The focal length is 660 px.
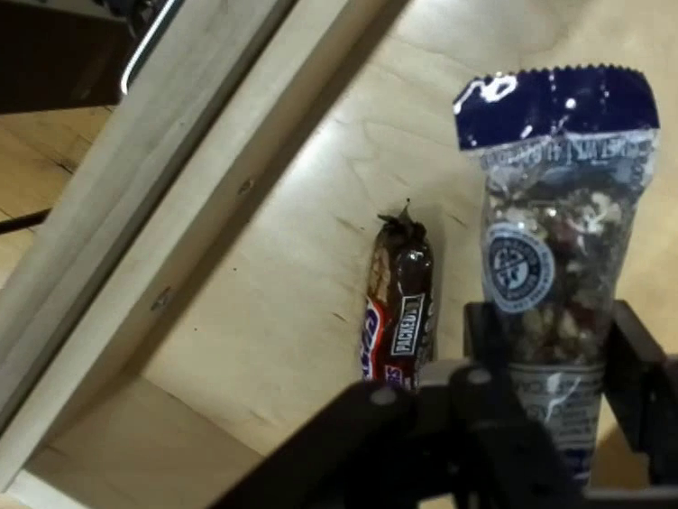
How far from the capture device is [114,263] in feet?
0.786

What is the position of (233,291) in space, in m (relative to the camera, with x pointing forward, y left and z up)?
(0.333, 0.050, -0.019)

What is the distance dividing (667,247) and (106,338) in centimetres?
24.6

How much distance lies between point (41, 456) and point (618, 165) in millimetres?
240

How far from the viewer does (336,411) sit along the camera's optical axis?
0.117 m

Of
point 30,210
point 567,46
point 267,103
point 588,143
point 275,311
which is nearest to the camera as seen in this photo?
point 588,143

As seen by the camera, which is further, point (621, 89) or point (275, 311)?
point (275, 311)

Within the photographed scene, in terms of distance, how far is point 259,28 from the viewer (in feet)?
0.699

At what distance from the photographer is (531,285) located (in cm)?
14.0

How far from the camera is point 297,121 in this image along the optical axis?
0.302 m

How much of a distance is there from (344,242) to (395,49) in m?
0.091

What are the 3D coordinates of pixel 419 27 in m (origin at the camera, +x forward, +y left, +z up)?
(0.294, -0.036, 0.100)

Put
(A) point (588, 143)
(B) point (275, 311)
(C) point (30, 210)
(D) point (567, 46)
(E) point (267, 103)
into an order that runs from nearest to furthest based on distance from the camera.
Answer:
(A) point (588, 143) < (E) point (267, 103) < (D) point (567, 46) < (B) point (275, 311) < (C) point (30, 210)

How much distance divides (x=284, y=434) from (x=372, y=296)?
0.095 m

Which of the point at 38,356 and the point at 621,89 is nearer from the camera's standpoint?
the point at 621,89

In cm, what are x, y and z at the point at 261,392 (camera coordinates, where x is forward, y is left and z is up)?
(34.3, 3.9, -7.0)

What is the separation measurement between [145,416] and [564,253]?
0.246 m

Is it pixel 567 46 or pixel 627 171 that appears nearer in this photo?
pixel 627 171

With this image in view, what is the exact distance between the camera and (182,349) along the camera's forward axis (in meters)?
0.344

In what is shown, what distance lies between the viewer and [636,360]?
0.132 metres

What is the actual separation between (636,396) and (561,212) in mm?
42

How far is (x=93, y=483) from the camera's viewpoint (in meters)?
0.273

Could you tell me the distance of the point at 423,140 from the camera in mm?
304
